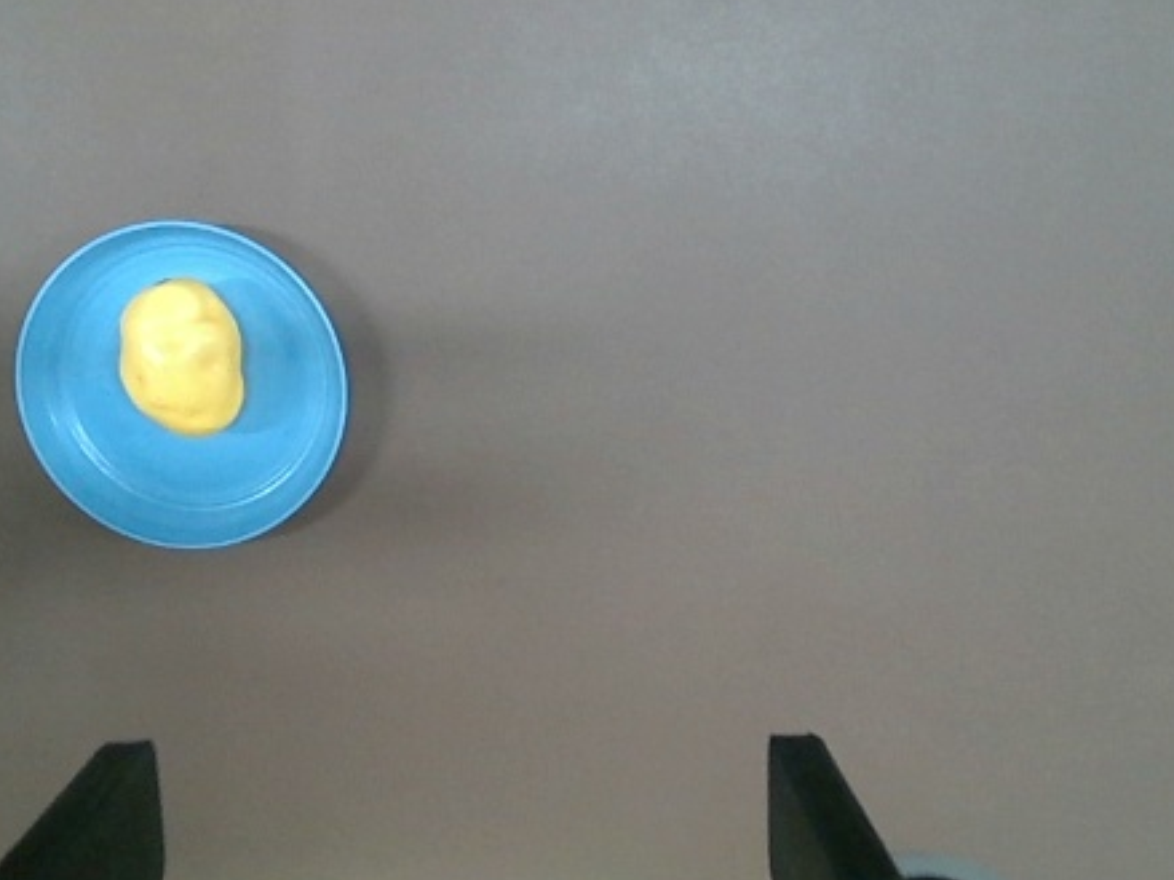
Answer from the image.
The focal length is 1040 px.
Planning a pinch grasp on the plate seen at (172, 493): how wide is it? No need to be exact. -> 20 centimeters.
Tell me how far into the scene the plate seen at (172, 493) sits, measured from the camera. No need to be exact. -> 63 centimeters.
